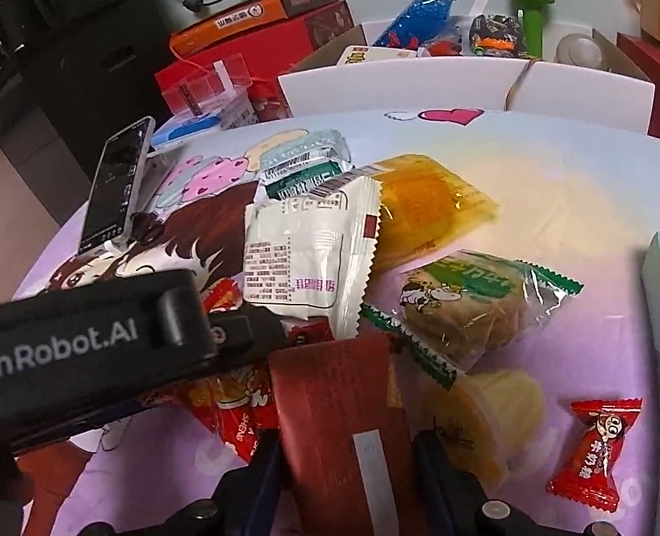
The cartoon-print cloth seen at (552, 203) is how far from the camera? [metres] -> 0.194 m
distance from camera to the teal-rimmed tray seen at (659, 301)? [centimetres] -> 11.6 cm
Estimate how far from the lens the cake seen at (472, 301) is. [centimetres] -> 12.3 cm
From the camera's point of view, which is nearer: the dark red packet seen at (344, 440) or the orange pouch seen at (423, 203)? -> the dark red packet
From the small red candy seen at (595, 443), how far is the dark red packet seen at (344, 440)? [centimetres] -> 8.6 cm
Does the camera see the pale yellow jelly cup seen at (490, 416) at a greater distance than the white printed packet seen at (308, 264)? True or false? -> false
